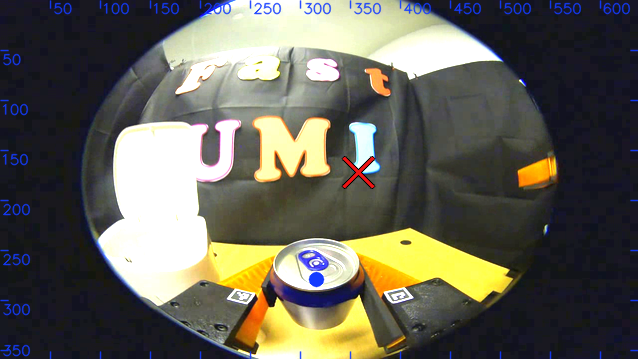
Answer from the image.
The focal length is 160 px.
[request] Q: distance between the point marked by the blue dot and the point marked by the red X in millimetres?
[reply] The 3D distance between the point marked by the blue dot and the point marked by the red X comes to 712 mm.
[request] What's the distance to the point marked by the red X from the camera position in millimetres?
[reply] From the lens, the point marked by the red X is about 756 mm away.
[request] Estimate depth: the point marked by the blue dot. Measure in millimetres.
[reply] The distance between the lens and the point marked by the blue dot is 80 mm.
